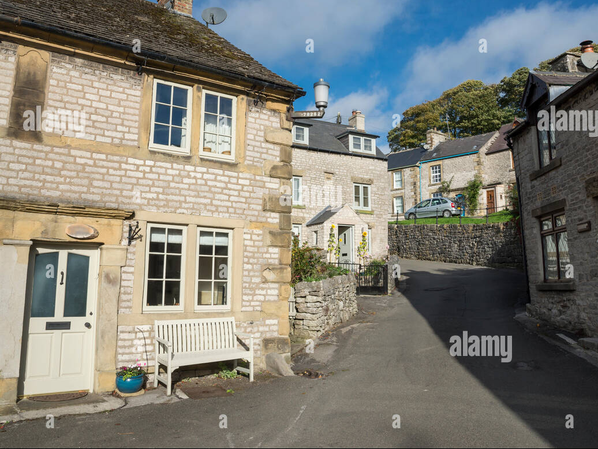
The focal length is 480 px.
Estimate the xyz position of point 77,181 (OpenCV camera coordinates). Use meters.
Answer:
(-3.65, -0.71, 8.00)

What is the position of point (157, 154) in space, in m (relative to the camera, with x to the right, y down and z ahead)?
(-2.54, -1.27, 8.69)

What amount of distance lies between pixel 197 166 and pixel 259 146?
4.70ft

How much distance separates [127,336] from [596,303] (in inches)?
369

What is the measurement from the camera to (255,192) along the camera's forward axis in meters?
9.65

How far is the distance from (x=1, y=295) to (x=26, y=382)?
1407 millimetres

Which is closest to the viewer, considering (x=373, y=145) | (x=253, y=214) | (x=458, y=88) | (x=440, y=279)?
(x=253, y=214)

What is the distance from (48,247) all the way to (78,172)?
1306mm

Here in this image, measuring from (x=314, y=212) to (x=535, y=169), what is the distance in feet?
45.8

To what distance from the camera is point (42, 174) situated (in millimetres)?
7729

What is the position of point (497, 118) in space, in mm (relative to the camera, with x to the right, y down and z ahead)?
(18454, -9796, 43944)

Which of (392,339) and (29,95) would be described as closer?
(29,95)

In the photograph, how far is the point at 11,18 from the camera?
7.50 m

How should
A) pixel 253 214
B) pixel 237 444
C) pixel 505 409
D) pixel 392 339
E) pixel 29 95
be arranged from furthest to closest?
pixel 392 339, pixel 253 214, pixel 29 95, pixel 505 409, pixel 237 444

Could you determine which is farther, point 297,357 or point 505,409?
point 297,357

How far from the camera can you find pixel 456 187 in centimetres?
3640

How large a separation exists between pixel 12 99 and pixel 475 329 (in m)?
10.8

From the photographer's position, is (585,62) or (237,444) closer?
(237,444)

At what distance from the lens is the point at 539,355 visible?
368 inches

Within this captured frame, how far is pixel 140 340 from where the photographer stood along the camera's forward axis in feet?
27.0

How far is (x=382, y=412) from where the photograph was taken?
20.8ft

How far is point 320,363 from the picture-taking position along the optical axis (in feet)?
32.4

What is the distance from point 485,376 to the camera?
8.20 meters
